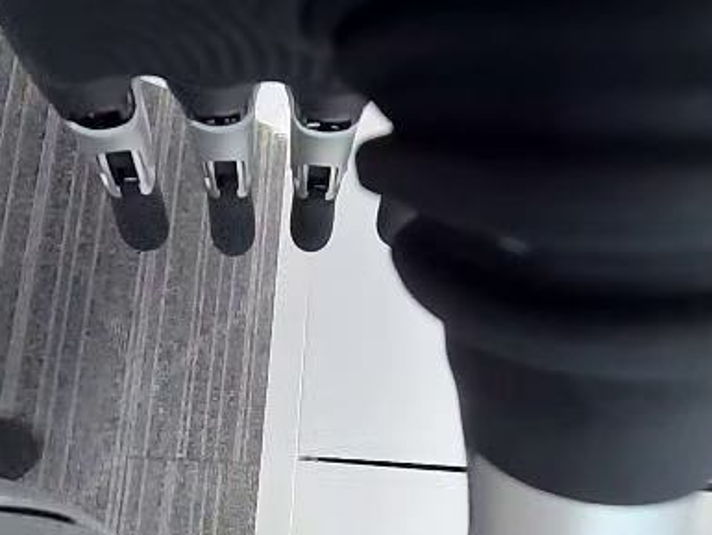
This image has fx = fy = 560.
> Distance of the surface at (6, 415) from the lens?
53.6 centimeters.
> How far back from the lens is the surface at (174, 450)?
61.2 centimeters.
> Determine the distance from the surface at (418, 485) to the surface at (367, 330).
15.0 centimeters.
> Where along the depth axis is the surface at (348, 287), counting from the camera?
56.0 centimeters.
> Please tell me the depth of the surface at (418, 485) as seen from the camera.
42.4 centimeters.
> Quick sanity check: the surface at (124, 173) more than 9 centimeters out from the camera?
Yes.
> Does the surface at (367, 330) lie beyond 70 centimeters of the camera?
No.
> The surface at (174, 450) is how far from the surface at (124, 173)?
54.6 centimeters.
